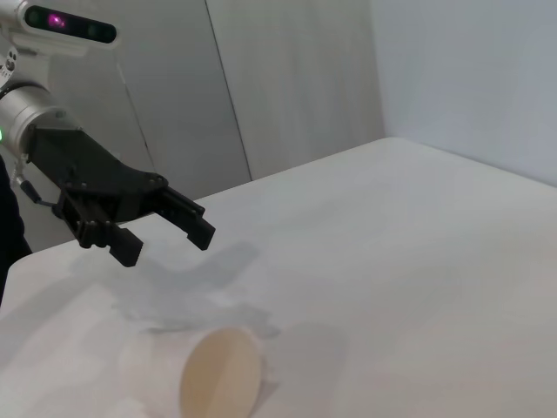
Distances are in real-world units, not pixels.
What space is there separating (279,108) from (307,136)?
14.0cm

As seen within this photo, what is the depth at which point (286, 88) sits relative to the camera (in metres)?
1.25

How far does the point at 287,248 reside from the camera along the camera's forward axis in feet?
1.92

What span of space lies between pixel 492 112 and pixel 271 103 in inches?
31.76

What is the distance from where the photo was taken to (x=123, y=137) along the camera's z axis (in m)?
1.61

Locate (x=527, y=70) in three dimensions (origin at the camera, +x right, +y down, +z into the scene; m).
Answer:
(0.257, -0.148, 0.561)

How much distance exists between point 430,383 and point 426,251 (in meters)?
0.18

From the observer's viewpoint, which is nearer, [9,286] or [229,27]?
[9,286]

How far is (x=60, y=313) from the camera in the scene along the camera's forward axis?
55.0 cm

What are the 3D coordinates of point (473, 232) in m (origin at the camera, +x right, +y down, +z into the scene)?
(0.193, 0.023, 0.541)

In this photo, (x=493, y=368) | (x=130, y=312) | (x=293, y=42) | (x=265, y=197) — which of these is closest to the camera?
(x=493, y=368)

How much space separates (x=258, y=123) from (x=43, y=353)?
1100mm

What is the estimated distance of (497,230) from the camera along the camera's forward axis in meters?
0.54

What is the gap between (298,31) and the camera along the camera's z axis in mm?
1105

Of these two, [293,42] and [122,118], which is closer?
[293,42]

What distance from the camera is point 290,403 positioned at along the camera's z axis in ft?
1.23

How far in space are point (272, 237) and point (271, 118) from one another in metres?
0.84

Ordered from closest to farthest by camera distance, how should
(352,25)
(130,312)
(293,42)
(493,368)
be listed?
(493,368) < (130,312) < (352,25) < (293,42)

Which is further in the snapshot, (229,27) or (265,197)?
(229,27)

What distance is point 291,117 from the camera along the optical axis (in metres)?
1.28

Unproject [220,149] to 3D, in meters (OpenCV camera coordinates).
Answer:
(-0.207, -0.198, 1.708)

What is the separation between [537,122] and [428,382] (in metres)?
0.35

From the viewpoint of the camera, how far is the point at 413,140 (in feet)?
2.69
